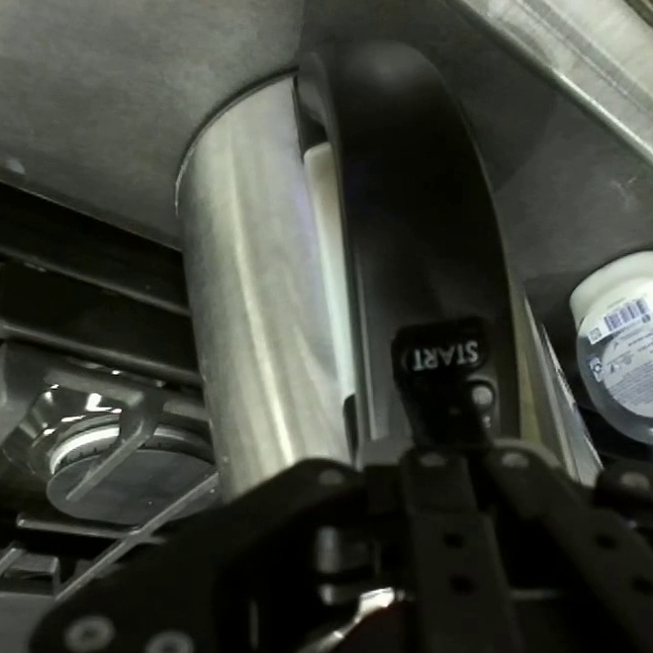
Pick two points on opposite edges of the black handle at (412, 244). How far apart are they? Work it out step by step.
True size ≈ 3.8 cm
Opposite edges: (347, 256), (498, 229)
Apparent size = √((498 − 347)² + (256 − 229)²) = 153 px
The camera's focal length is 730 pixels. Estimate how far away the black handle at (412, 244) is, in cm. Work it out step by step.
Depth = focal length × true size ÷ apparent size = 730 × 3.8 ÷ 153 = 18.1 cm
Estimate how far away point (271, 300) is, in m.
0.28
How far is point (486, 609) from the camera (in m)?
0.08
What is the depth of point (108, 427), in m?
0.41
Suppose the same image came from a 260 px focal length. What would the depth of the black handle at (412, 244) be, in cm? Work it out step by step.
Depth = focal length × true size ÷ apparent size = 260 × 3.8 ÷ 153 = 6.5 cm
